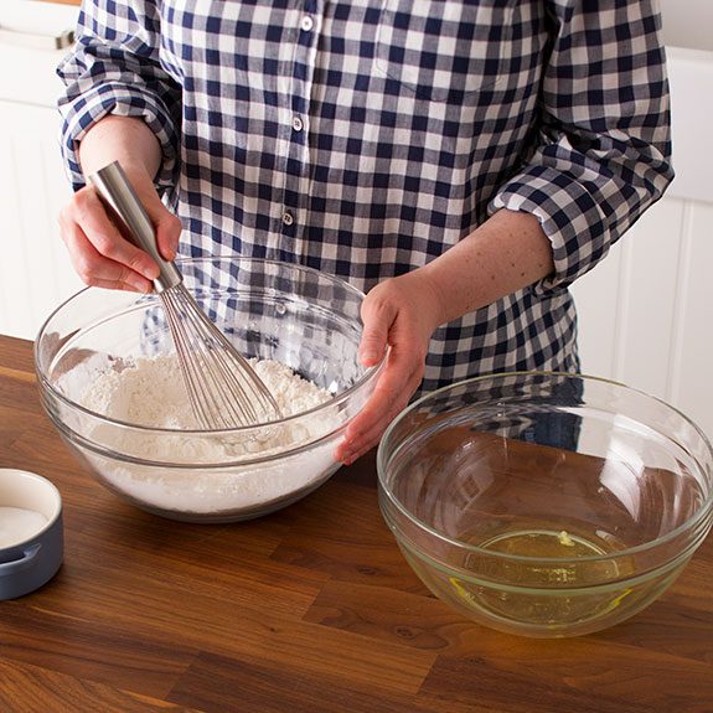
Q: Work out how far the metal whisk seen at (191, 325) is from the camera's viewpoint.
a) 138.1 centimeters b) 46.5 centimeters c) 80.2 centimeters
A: a
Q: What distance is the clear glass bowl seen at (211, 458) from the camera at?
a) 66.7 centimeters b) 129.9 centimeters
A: b
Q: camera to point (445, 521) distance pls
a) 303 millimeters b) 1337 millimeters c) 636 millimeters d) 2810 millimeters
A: b
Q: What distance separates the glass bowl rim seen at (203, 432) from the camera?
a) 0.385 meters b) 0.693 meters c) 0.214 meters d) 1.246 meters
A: d
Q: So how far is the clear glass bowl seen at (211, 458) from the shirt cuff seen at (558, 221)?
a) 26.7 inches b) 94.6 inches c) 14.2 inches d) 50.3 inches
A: c
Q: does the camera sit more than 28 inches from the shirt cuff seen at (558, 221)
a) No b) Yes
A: b
